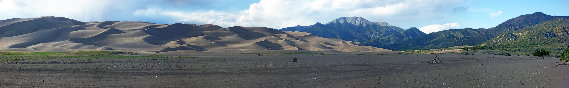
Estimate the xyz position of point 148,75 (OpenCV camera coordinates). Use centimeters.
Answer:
(-833, 194, 1684)

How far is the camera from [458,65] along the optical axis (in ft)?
95.2

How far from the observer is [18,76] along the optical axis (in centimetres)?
1507

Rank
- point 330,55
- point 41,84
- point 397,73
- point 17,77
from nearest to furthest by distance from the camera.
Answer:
point 41,84
point 17,77
point 397,73
point 330,55

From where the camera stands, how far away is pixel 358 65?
92.4ft

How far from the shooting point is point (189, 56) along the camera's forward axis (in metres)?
56.6

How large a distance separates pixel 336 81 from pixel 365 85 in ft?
6.57

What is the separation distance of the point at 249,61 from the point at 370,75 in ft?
77.5

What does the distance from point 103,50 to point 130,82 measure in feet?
197

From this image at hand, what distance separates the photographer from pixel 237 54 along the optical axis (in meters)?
74.6

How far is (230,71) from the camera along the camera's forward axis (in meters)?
20.4

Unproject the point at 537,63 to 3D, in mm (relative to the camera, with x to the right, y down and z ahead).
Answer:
(28409, 2172, 30828)

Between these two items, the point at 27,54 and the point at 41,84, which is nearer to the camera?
the point at 41,84

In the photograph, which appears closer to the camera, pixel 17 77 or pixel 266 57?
pixel 17 77

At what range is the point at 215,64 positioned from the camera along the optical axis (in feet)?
95.5

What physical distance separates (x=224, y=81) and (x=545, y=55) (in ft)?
254

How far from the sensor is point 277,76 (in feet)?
55.2

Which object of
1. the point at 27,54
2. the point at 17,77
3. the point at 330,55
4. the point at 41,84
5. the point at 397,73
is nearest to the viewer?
the point at 41,84

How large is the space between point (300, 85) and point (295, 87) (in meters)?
0.85

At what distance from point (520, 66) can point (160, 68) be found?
31146mm

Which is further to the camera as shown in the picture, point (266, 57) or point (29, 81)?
point (266, 57)

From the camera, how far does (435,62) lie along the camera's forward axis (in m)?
32.8

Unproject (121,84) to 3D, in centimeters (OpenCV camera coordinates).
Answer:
(-773, 190, 1302)
